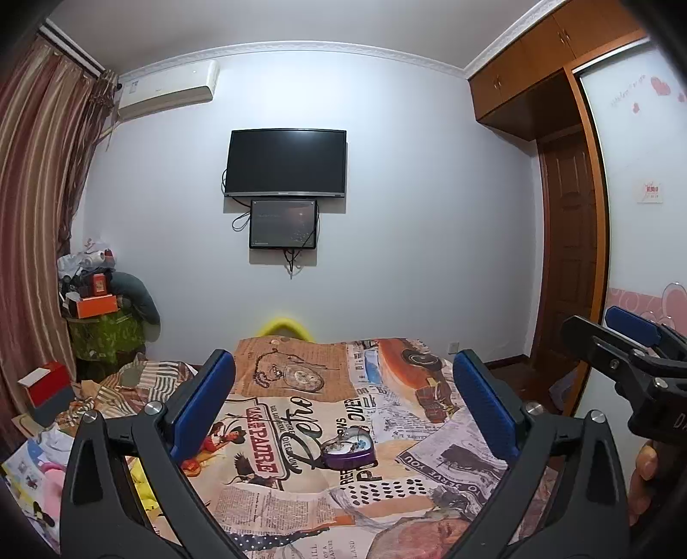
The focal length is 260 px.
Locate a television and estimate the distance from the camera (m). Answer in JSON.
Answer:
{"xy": [285, 163], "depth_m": 1.441}

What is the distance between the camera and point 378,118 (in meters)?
1.565

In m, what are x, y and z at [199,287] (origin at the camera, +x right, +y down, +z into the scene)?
(-0.924, 0.068, 1.509)

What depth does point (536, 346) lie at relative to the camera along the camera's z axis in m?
1.809

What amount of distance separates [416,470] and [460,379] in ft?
1.198

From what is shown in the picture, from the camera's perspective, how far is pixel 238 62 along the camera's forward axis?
1357 mm

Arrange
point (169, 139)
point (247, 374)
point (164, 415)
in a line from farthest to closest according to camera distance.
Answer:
1. point (169, 139)
2. point (247, 374)
3. point (164, 415)

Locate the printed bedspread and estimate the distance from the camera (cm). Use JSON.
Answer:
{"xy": [301, 499], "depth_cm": 30.8}

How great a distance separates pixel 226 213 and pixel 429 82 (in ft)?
5.907

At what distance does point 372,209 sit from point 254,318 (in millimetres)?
1013

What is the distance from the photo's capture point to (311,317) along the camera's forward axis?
164.4cm

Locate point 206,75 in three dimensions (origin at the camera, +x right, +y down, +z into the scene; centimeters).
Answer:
(-93.5, -135.9, 121.0)

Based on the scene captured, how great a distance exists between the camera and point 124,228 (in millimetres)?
1366

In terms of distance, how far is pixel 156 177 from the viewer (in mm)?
1377

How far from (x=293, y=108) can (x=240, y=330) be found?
1.500 m

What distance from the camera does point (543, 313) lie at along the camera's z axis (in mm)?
1769

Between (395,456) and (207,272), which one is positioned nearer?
(395,456)

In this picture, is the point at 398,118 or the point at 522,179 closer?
the point at 398,118

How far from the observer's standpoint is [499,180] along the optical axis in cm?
175.3
